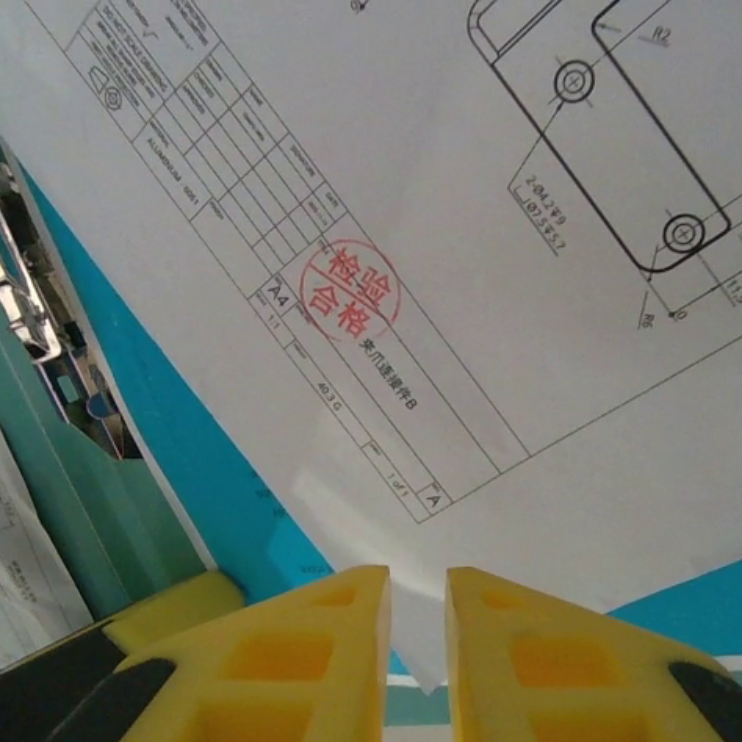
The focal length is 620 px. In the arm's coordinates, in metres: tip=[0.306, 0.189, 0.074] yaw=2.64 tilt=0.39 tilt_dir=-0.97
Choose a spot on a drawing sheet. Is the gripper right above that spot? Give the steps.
Drawing sheet: at (536, 285)
Going straight down, the gripper lands at: (498, 458)
Offset right in the picture: about 0.006 m
Offset up in the picture: about 0.040 m
Picture right, in the arm's axes = (cos(yaw), sin(yaw)) = (cos(2.64), sin(2.64)) = (-0.877, 0.481)
Picture up, in the arm's axes = (-sin(yaw), cos(yaw)) = (-0.481, -0.877)
Move = offset right * picture right + offset up * picture up = 0.006 * (-0.877, 0.481) + 0.040 * (-0.481, -0.877) = (-0.025, -0.032) m
Target = tip + move = (0.306, 0.189) + (-0.025, -0.032) = (0.281, 0.157) m
Length of the move = sqrt((-0.025)^2 + (-0.032)^2) = 0.041 m
Lined up (within 0.02 m)? 0.041 >= 0.02, so no
